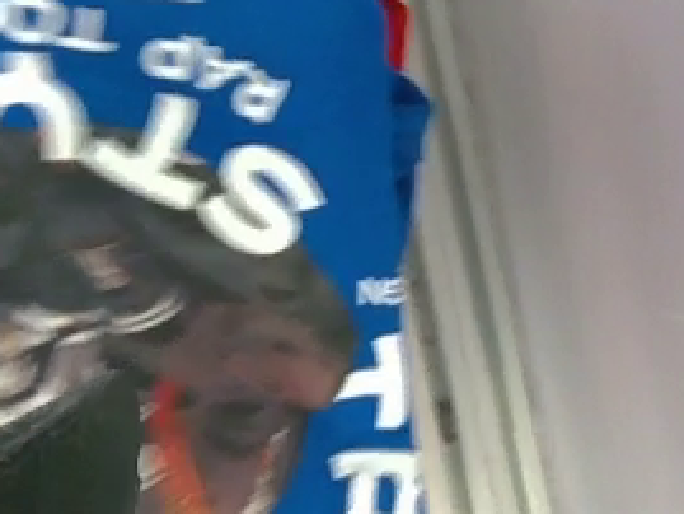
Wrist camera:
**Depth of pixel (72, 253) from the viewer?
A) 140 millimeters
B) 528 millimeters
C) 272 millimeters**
C)

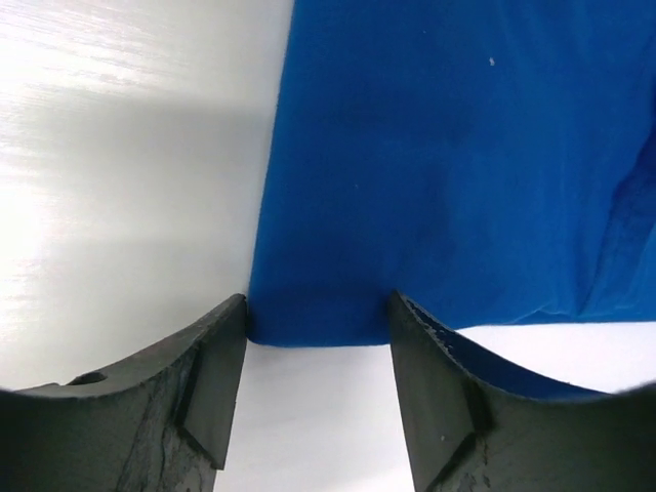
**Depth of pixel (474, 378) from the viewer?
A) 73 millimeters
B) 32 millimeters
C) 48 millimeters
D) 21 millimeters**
A)

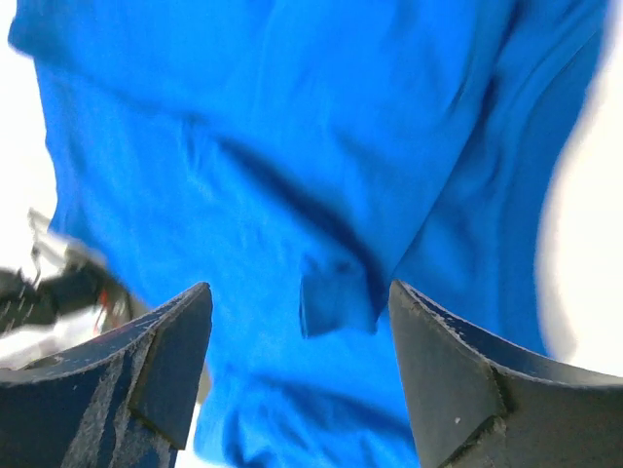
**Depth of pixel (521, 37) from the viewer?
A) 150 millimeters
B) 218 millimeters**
A)

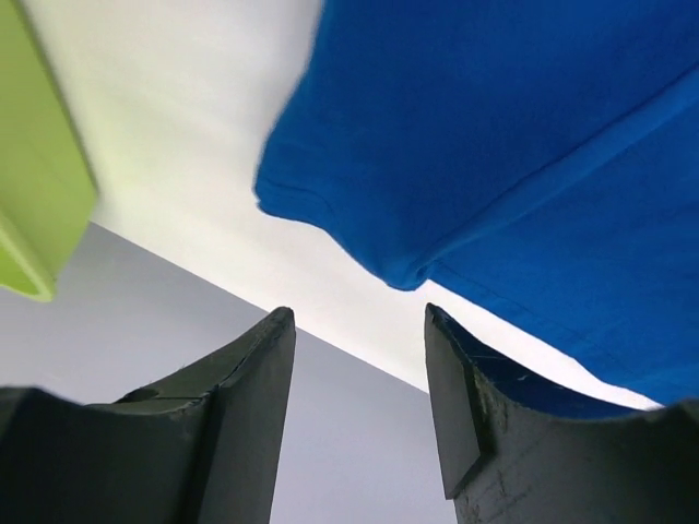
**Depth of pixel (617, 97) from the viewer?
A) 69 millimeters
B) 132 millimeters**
B)

